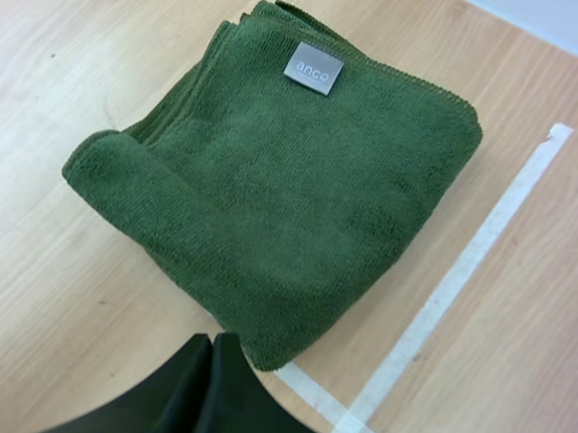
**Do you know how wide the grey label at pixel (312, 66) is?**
31 mm.

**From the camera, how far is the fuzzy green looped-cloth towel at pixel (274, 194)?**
231 mm.

